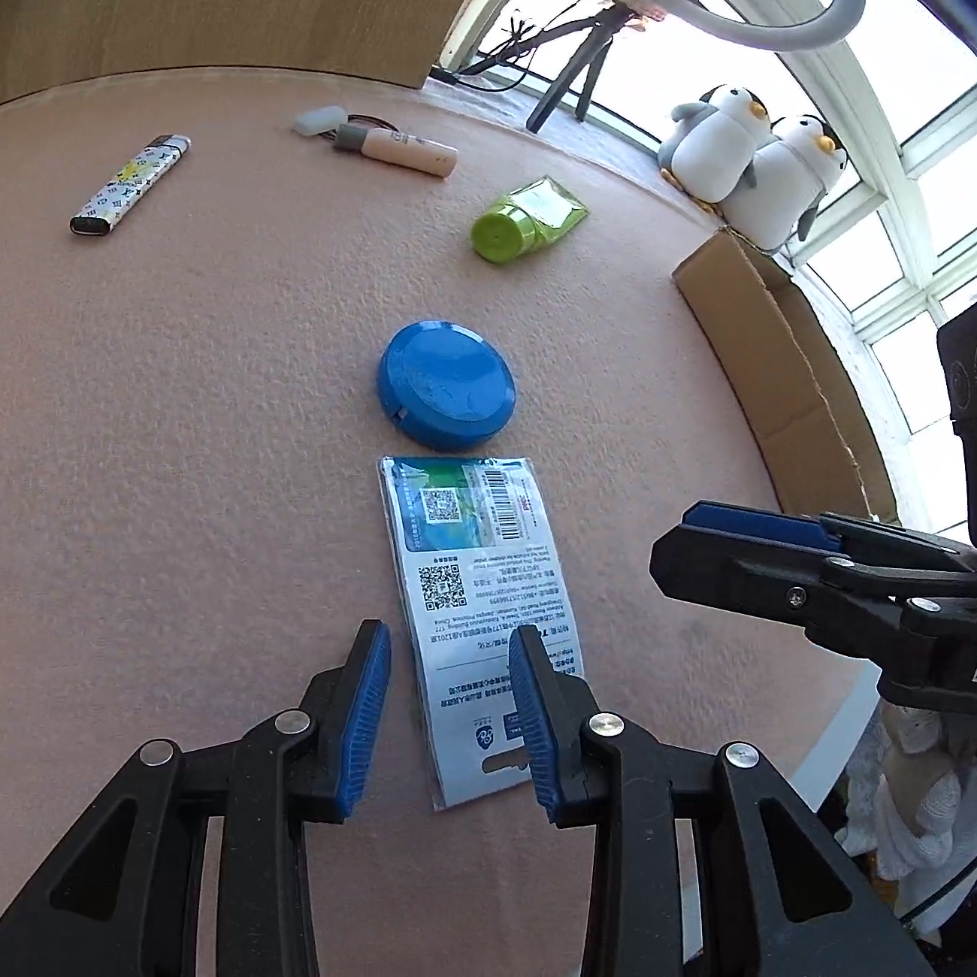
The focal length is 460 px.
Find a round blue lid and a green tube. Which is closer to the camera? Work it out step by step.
Round blue lid: pixel (445, 385), depth ≈ 15.1 cm
Green tube: pixel (528, 219), depth ≈ 19.6 cm
Depths: 15.1 < 19.6
Closer: round blue lid
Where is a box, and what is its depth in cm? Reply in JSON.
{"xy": [800, 401], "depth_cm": 22.9}
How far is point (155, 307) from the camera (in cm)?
12.9
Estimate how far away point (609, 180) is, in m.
0.342
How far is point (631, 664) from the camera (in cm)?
16.3
